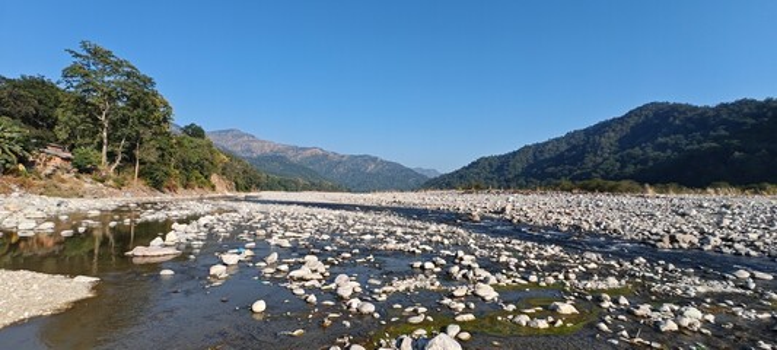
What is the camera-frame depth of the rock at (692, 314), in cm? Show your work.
Edge pixels: (681, 309), (703, 315)
Real size parallel to the image plane ≈ 33.8 cm
Size in pixels = sqrt((703 - 681)^2 + (315 - 309)^2) = 23 px
Focal length ≈ 410 px
Distance = focal length * real size / size in pixels = 410 * 33.8 / 23 = 602.5 cm
